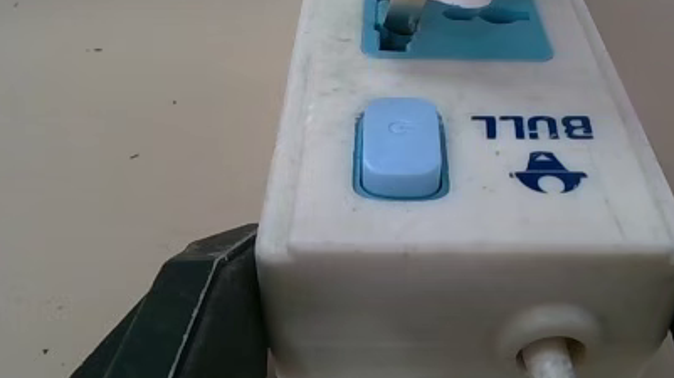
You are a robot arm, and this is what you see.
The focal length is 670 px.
Q1. Let me know whether the light blue switch button exceeds 0.9 in in width. Format: JSON
A1. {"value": false}

